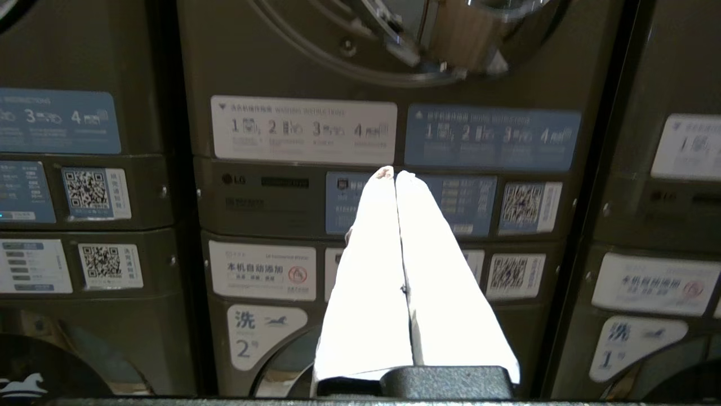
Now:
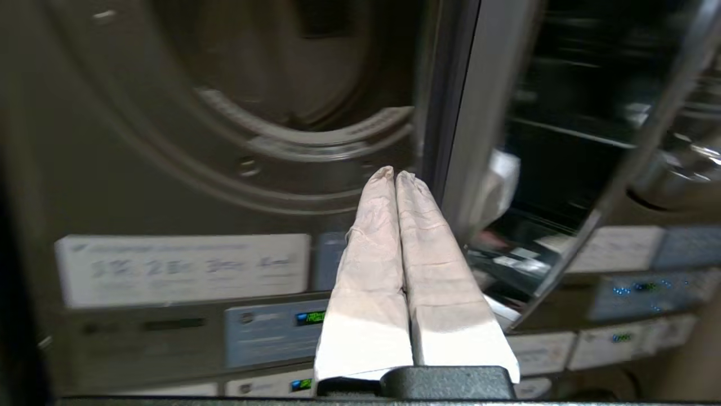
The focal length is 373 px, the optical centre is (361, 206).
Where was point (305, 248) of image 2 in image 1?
[394, 119]
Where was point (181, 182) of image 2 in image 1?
[294, 53]
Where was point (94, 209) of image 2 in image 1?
[234, 73]
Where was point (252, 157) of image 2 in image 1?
[349, 37]
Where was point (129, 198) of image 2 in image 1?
[257, 64]
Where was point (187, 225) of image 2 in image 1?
[297, 90]
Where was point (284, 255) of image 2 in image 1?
[376, 124]
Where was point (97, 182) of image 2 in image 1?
[237, 51]
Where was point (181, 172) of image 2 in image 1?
[294, 44]
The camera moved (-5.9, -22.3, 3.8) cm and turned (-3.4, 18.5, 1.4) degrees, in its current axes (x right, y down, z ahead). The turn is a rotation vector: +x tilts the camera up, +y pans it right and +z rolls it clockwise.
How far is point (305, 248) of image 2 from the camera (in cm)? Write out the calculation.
Same point in image 1: (394, 119)
Lens distortion: small
With the camera's turn undone = (394, 119) rotated by (3.4, -18.5, -1.4) degrees = (269, 93)
Disparity in y = 93 - 248 = -155 px
Pixels from centre = 93 - 206 = -113 px
Depth = (focal length * move down - pixels from centre * move ahead) / disparity = (373 * (-22.3) - (-113) * 3.8) / (-155) = (-8317.9 - (-429.4)) / (-155) = -7888.5 / (-155) = 50.9 cm
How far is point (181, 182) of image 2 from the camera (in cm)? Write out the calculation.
Same point in image 1: (294, 53)
Lens distortion: small
With the camera's turn undone = (294, 53) rotated by (3.4, -18.5, -1.4) degrees = (148, 8)
Disparity in y = 8 - 182 = -174 px
Pixels from centre = 8 - 206 = -198 px
Depth = (focal length * move down - pixels from centre * move ahead) / disparity = (373 * (-22.3) - (-198) * 3.8) / (-174) = (-8317.9 - (-752.4)) / (-174) = -7565.5 / (-174) = 43.5 cm
